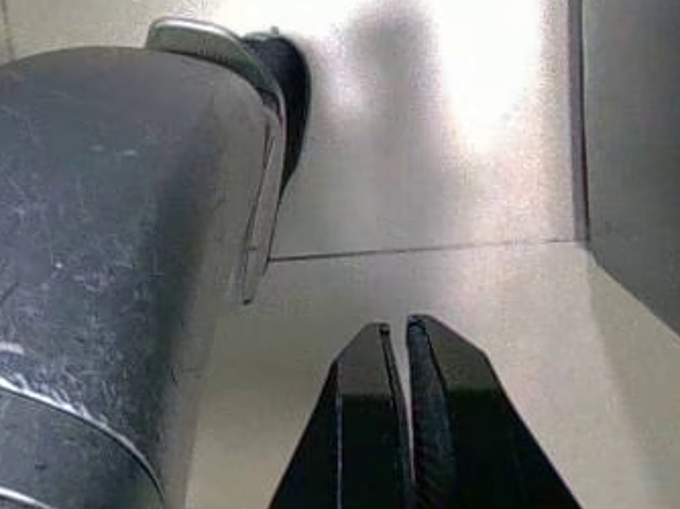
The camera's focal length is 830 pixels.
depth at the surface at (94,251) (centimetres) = 11.1
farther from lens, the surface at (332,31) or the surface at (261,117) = surface at (332,31)
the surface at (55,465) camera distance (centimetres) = 8.4
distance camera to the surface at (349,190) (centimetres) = 62.0
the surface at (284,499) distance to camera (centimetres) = 7.7
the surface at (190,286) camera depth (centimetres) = 12.7
